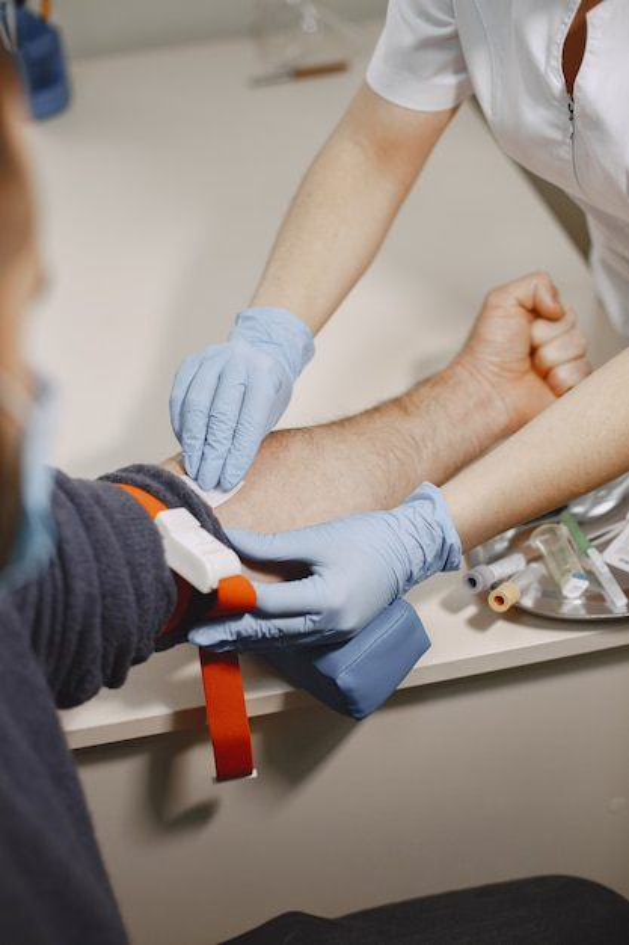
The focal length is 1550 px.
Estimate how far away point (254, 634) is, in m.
1.025
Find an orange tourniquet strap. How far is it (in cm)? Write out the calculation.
Position in the image: (219, 671)
Edge pixels: (153, 495), (243, 776)
Size in pixels = √((243 − 153)² + (776 − 495)²) = 295 px
True size ≈ 19.8 cm
Depth = focal length × true size ÷ size in pixels = 1550 × 19.8 ÷ 295 = 104.0 cm
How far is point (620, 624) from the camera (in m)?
1.126
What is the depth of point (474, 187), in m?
1.594
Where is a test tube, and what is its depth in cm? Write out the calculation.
Position in the image: (561, 559)
Edge pixels: (543, 526), (579, 597)
Size in pixels = √((579 − 543)² + (597 − 526)²) = 80 px
True size ≈ 6.0 cm
Depth = focal length × true size ÷ size in pixels = 1550 × 6.0 ÷ 80 = 116.2 cm
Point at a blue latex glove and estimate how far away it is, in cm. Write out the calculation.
Position in the image: (340, 574)
Edge pixels: (192, 640), (451, 523)
Size in pixels = √((451 − 192)² + (640 − 523)²) = 284 px
True size ≈ 19.4 cm
Depth = focal length × true size ÷ size in pixels = 1550 × 19.4 ÷ 284 = 105.9 cm
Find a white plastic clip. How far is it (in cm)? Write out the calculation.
Position in the image: (195, 550)
Edge pixels: (159, 512), (220, 578)
Size in pixels = √((220 − 159)² + (578 − 512)²) = 90 px
True size ≈ 5.7 cm
Depth = focal length × true size ÷ size in pixels = 1550 × 5.7 ÷ 90 = 98.2 cm
